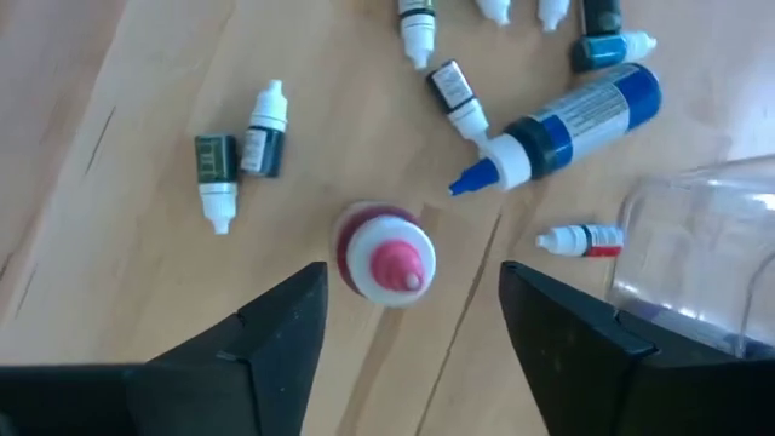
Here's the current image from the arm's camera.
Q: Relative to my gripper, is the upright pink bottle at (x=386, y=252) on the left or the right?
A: left
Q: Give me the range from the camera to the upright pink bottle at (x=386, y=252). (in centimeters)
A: 11.5 cm
